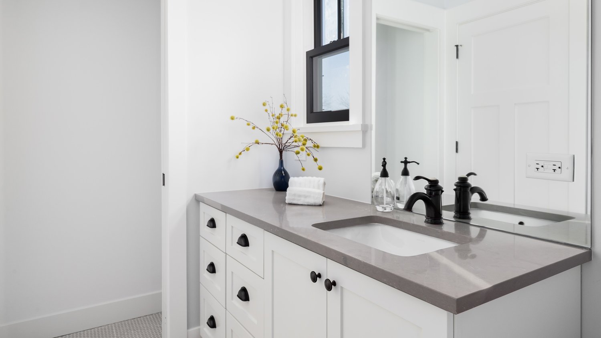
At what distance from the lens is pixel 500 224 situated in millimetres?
1173

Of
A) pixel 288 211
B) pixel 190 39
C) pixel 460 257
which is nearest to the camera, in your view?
pixel 460 257

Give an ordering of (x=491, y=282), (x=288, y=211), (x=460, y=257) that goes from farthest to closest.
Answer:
(x=288, y=211) → (x=460, y=257) → (x=491, y=282)

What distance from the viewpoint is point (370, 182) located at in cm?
171

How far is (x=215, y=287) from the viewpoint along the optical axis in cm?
180

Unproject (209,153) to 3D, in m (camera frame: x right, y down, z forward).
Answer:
(-0.51, -0.09, 2.07)

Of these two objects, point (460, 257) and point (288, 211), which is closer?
point (460, 257)

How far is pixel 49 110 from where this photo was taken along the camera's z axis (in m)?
2.22

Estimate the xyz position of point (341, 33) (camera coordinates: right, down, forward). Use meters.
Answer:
(0.23, -0.75, 2.05)

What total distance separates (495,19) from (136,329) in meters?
2.51

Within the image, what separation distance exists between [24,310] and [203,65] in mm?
1795

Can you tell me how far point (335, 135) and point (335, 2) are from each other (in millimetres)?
798

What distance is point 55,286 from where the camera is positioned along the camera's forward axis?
7.47ft

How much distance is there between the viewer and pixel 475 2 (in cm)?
125

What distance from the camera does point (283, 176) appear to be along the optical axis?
210 centimetres

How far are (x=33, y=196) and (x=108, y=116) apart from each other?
64 centimetres

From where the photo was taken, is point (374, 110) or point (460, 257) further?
point (374, 110)

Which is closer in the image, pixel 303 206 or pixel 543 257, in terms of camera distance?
pixel 543 257

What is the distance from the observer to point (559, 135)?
1036 millimetres

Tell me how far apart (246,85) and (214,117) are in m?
0.28

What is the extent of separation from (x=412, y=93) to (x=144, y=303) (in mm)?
2211

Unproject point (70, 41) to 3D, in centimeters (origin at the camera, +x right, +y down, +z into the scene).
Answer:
(-142, -79, 228)

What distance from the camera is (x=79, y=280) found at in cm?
234
